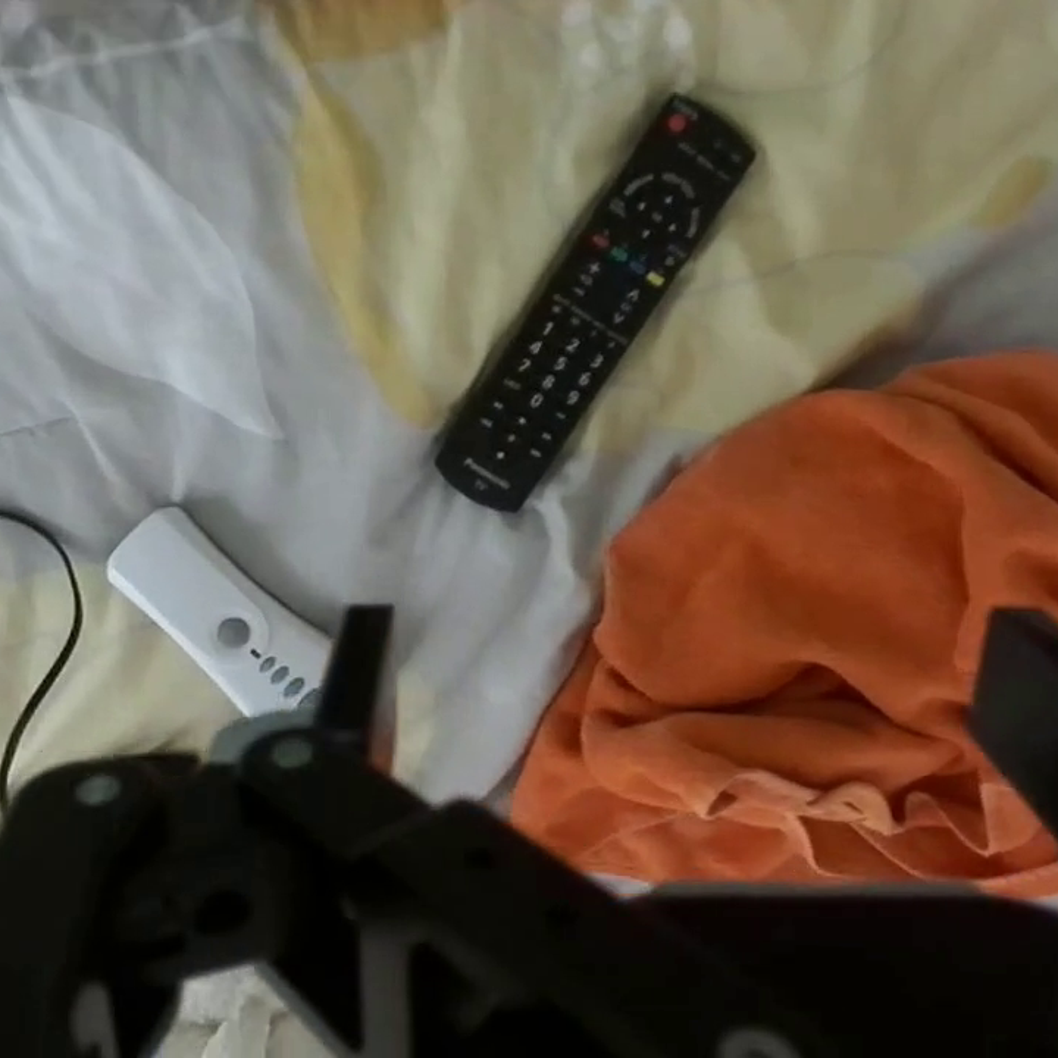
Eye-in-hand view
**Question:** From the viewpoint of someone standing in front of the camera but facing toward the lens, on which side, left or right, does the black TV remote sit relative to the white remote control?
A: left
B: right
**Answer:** A

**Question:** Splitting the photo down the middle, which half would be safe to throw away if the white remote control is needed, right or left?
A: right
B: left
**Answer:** A

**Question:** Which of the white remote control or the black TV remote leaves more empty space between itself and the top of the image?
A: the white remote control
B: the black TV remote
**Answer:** A

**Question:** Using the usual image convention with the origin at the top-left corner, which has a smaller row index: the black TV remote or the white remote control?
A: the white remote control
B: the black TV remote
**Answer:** B

